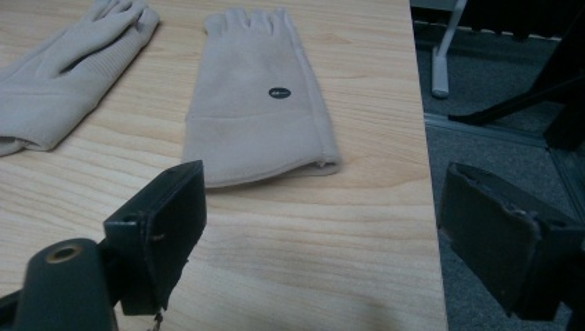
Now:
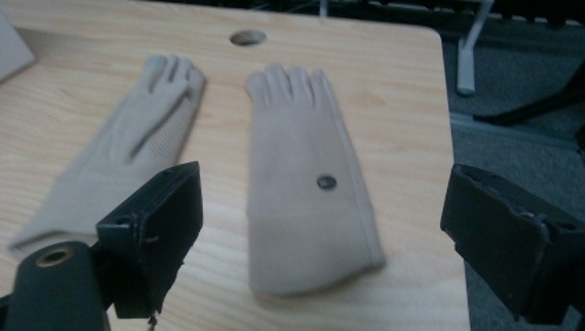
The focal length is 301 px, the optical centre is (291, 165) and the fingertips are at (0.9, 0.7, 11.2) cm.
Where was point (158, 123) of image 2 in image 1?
[98, 47]
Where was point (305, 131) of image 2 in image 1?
[260, 52]
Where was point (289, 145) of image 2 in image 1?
[241, 63]
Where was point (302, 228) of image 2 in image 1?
[247, 128]
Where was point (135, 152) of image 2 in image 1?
[67, 70]
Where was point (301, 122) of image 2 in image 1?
[256, 44]
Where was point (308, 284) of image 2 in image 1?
[246, 175]
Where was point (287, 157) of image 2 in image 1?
[238, 73]
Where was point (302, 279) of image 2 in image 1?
[241, 171]
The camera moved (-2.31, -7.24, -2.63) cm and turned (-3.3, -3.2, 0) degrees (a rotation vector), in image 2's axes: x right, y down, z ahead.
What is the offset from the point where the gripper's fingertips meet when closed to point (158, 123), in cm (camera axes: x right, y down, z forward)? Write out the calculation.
In image 1: (98, 47)
Lens distortion: small
Without the rotation = (98, 47) rotated by (3.3, 3.2, 0) degrees = (117, 31)
Parallax in y = 31 - 123 = -92 px
Pixels from centre = 31 - 165 = -134 px
Depth = (focal length * move down - pixels from centre * move ahead) / parallax = (301 * (-7.24) - (-134) * (-2.63)) / (-92) = (-2179.24 - 352.42) / (-92) = -2531.66 / (-92) = 27.5 cm
Right of the camera: about -12.3 cm
Down from the camera: about -3.8 cm
Offset = (right, down, depth) - fingertips = (-12.3, -3.8, 27.5) - (0.9, 0.7, 11.2) = (-13.2, -4.5, 16.3) cm
Between the fingers? no
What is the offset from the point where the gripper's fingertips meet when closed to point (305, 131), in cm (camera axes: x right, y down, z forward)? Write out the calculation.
In image 1: (260, 52)
Lens distortion: small
Without the rotation = (260, 52) rotated by (3.3, 3.2, 0) degrees = (276, 32)
Parallax in y = 32 - 131 = -99 px
Pixels from centre = 32 - 165 = -133 px
Depth = (focal length * move down - pixels from centre * move ahead) / parallax = (301 * (-7.24) - (-133) * (-2.63)) / (-99) = (-2179.24 - 349.79) / (-99) = -2529.03 / (-99) = 25.5 cm
Right of the camera = (x - centre x) * depth / focal length = (305 - 291) * 25.5 / 301 = 1.2 cm
Down from the camera = (y - centre y) * depth / focal length = (131 - 165) * 25.5 / 301 = -2.9 cm
Offset = (right, down, depth) - fingertips = (1.2, -2.9, 25.5) - (0.9, 0.7, 11.2) = (0.3, -3.6, 14.3) cm
Between the fingers? no
